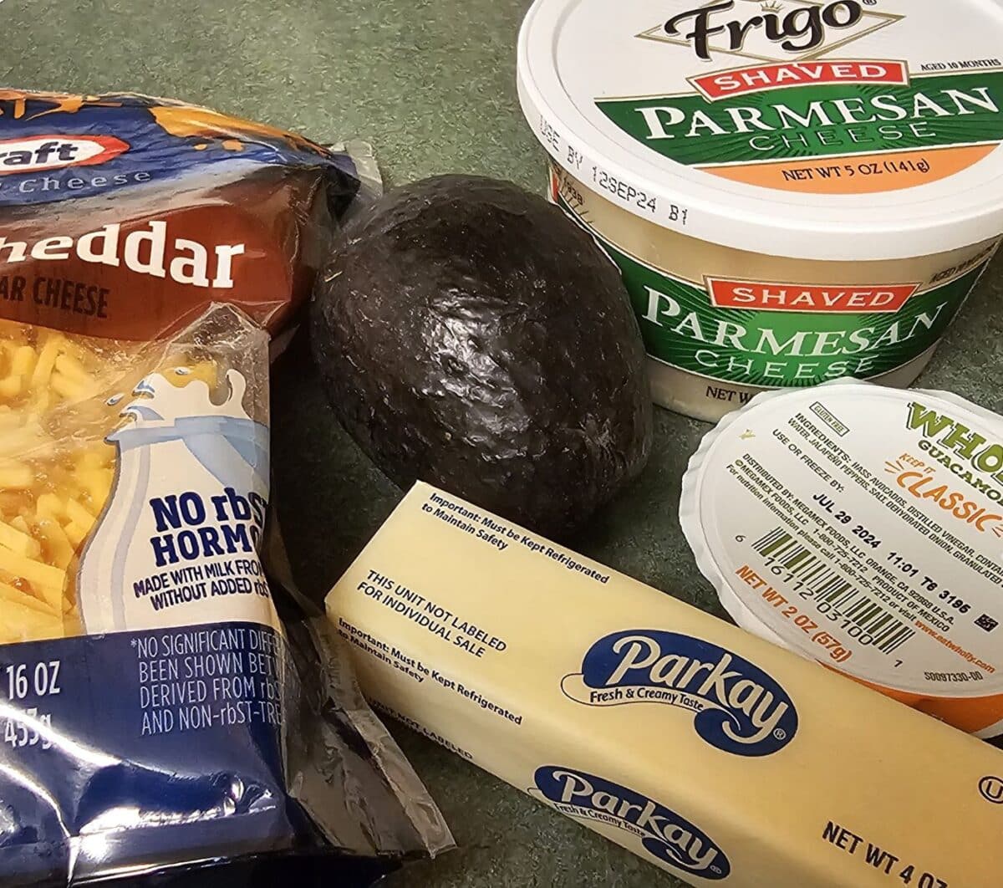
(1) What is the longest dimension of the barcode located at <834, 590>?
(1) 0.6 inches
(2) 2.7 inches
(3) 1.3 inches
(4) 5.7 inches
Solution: (3)
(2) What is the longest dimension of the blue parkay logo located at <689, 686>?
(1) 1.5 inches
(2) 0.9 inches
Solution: (1)
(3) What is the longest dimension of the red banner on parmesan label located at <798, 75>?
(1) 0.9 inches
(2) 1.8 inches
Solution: (2)
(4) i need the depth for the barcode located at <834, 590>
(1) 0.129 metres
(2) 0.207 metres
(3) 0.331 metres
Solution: (3)
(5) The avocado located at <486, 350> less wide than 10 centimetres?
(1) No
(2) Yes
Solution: (2)
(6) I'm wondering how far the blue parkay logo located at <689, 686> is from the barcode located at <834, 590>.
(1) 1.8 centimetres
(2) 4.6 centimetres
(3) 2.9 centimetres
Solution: (2)
